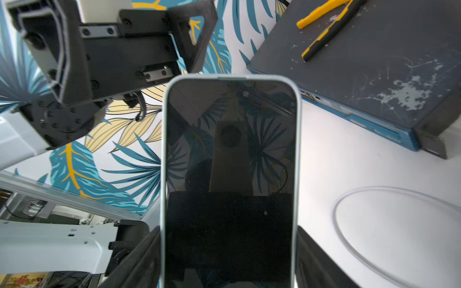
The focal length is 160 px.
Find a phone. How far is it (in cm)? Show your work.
Location: (233, 118)
Edges: (162, 180), (298, 183)
Apparent size = √((298 − 162)² + (183 − 180)²) = 136 px
Actual size ≈ 7.2 cm
Distance from the camera = focal length × actual size / apparent size = 160 × 7.2 / 136 = 8.5 cm
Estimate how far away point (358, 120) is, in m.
0.219
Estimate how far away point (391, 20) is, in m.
0.215
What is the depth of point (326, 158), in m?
0.245
